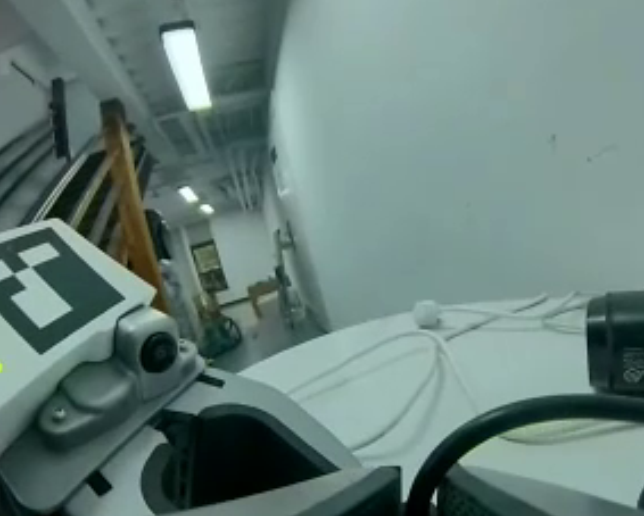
Q: distance from point x=267, y=103 to point x=608, y=176? (in m)
A: 3.342
Q: What is the distance between the camera and point x=283, y=269? (in m)
A: 3.891
Q: Looking at this photo, what's the depth of point x=105, y=353? (in m)
A: 0.138
Q: i need the depth for point x=267, y=103
(in m)
A: 3.249
Q: What distance separates point x=315, y=442 from point x=167, y=89? (in m)
A: 3.500
Q: Could you work out the distance between point x=105, y=353 and point x=283, y=269? (in m)
A: 3.770
Q: Which object, point x=167, y=89 or point x=492, y=448, has more distance to the camera?
A: point x=167, y=89
